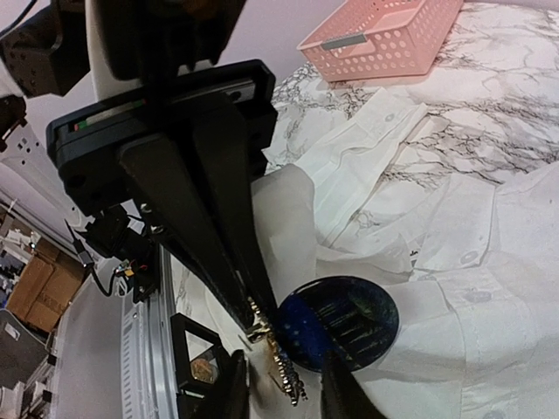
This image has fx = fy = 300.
In image coordinates, must the pink basket located at (381, 38) move up or down to reach the blue disc? down
If the robot picked up the pink basket located at (381, 38) and carried it to the blue disc, would that object end up farther from the camera or closer to it than where it started? closer
As seen in the picture, which way should the gripper move horizontally to make room between itself and the blue disc? left
Would the pink basket located at (381, 38) need to move right to be level horizontally with the gripper, the gripper staying put? nope
